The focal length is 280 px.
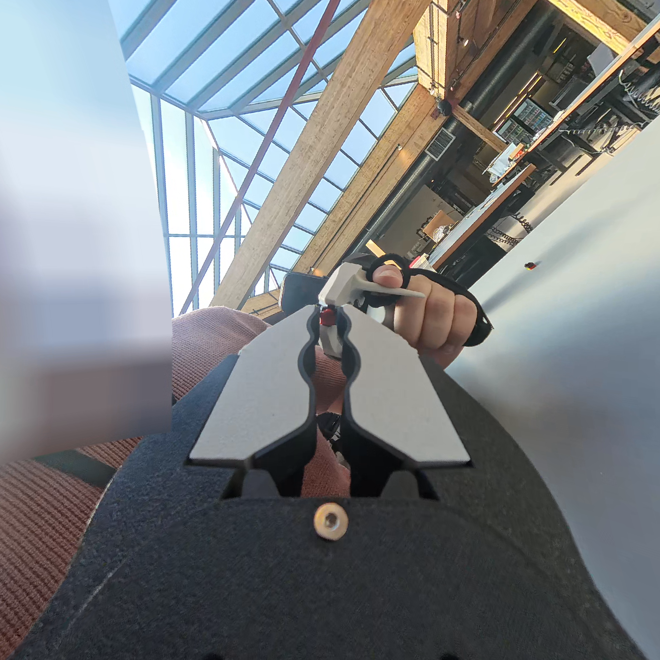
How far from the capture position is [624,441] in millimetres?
130

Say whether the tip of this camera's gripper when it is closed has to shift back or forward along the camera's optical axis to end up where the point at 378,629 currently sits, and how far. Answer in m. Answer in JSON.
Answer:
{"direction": "back", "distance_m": 0.105}

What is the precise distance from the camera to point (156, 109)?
4951mm

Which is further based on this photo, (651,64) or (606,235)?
(651,64)

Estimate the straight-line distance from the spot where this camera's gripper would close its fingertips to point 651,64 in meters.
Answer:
4.50

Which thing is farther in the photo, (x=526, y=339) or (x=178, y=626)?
(x=526, y=339)

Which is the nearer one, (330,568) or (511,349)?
(330,568)

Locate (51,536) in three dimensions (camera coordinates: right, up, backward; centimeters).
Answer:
(-17.5, -13.0, -17.4)

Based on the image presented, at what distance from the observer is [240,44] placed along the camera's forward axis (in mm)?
4591

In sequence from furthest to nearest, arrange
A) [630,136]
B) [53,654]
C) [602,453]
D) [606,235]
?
[630,136] → [606,235] → [602,453] → [53,654]

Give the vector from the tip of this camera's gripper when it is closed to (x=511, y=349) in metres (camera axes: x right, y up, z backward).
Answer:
(0.181, -0.030, -0.132)

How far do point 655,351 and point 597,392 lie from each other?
35 mm

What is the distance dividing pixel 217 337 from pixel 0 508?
0.22 m

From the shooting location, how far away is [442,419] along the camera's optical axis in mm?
73

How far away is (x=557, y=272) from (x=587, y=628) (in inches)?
14.99

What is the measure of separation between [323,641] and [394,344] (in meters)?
0.08

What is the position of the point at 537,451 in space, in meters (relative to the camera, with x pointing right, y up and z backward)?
(0.123, -0.072, -0.164)

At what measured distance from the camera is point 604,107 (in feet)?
9.97

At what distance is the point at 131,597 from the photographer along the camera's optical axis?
41 millimetres

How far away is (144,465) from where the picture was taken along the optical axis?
6.1 centimetres

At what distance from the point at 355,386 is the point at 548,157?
620.6 cm

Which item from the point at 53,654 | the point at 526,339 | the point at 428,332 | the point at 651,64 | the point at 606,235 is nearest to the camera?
the point at 53,654

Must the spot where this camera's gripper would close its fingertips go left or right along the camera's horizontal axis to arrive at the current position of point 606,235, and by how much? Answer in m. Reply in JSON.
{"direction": "right", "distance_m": 0.292}

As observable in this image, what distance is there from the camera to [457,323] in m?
0.22

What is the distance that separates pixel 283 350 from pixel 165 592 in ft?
0.21

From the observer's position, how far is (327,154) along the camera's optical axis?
4.14 metres

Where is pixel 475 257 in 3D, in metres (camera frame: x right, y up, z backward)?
(0.991, 0.491, -1.880)
